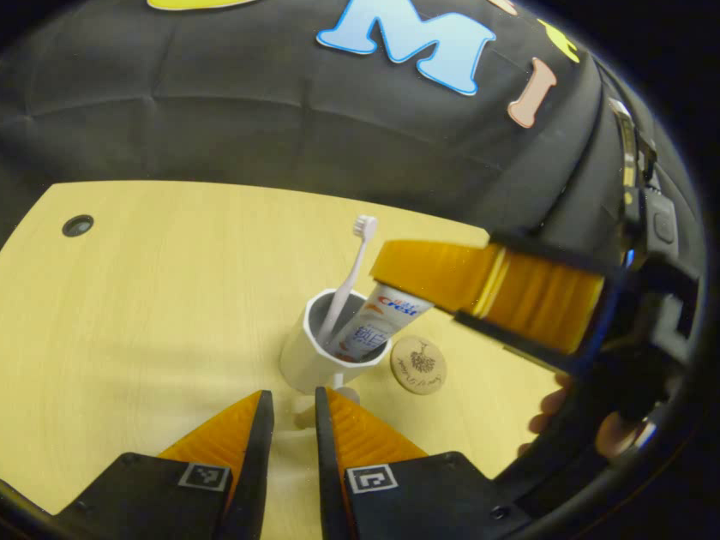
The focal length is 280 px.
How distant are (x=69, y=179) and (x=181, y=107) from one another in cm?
37.5

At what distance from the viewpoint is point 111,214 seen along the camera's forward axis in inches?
12.74

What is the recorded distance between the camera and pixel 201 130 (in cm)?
45.0

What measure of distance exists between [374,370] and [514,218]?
1.017 metres

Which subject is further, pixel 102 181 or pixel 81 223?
pixel 102 181

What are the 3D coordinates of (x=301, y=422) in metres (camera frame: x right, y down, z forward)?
(-0.053, 0.184, 0.246)

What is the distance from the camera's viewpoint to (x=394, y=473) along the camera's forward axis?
2.45 inches

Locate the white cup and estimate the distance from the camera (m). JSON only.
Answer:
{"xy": [313, 358], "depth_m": 0.220}

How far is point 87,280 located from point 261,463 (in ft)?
1.200

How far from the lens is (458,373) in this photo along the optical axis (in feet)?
1.273

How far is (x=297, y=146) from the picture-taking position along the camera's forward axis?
565 millimetres

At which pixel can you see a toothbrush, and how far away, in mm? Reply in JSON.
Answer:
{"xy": [342, 296], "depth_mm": 222}

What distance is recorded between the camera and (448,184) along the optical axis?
31.36 inches

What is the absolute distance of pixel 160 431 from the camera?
6.55 inches

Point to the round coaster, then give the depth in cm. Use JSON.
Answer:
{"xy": [419, 364], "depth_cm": 36.9}

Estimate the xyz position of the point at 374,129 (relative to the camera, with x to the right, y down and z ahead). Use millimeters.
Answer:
(56, -388, 593)

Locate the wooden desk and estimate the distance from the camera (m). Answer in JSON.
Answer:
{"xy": [128, 324], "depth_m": 0.225}

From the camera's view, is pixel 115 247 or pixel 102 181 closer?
pixel 115 247

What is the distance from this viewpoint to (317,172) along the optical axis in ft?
2.083

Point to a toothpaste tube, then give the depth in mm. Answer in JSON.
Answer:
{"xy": [382, 320], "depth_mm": 195}

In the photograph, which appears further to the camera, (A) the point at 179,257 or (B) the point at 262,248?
(B) the point at 262,248

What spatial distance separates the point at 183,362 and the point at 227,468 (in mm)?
233
